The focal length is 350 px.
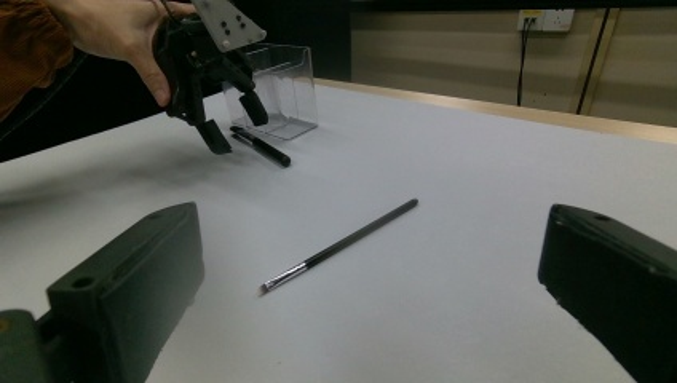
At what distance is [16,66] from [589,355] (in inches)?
18.53

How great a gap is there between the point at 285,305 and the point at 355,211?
106 millimetres

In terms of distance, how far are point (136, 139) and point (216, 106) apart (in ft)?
0.47

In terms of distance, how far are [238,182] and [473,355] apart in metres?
0.27

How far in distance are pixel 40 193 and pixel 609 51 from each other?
62.36 inches

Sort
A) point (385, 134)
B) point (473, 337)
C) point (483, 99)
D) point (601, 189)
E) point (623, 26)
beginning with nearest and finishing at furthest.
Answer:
point (473, 337), point (601, 189), point (385, 134), point (623, 26), point (483, 99)

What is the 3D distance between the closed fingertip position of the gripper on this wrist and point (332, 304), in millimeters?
122

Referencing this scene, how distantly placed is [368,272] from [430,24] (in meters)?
1.52

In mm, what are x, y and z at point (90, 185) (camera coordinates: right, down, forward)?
(-274, -7, 381)

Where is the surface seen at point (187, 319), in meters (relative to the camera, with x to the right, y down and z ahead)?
(-0.094, 0.081, 0.217)

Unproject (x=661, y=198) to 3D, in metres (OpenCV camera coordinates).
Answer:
(0.255, 0.005, 0.271)

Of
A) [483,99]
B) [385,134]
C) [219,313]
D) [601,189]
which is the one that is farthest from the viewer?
[483,99]

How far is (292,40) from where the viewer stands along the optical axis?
48.04 inches

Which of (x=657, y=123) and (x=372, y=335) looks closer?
(x=372, y=335)

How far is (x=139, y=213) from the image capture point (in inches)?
12.87

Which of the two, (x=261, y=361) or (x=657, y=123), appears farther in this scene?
(x=657, y=123)

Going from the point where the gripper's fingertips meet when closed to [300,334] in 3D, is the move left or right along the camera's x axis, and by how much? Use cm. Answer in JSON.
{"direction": "left", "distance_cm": 3.0}

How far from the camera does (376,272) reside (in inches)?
9.30

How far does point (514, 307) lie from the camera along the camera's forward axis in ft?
0.66

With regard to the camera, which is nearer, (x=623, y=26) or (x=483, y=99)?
(x=623, y=26)

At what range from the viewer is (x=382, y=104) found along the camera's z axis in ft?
1.68

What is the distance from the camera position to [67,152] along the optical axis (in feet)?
1.54

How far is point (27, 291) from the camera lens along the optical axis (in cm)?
25.1

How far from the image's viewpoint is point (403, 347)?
0.615 ft

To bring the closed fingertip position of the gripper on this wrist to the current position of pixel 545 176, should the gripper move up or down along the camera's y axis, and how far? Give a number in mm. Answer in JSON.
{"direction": "up", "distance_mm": 22}

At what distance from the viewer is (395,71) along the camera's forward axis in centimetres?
169.1

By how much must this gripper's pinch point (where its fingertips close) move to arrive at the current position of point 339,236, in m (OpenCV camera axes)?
(-0.007, 0.027, 0.158)
